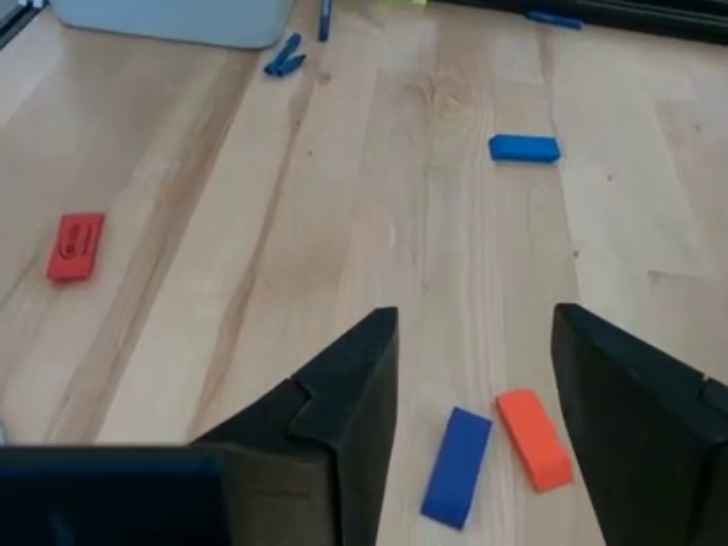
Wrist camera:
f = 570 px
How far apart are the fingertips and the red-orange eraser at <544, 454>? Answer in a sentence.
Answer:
The straight-line distance between the gripper tips and the red-orange eraser at <544, 454> is 183 millimeters.
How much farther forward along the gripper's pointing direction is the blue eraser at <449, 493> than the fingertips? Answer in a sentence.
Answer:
The approach depth from the fingertips to the blue eraser at <449, 493> is about 96 millimeters.
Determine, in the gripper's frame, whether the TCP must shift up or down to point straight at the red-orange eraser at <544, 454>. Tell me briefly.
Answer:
Shift down.
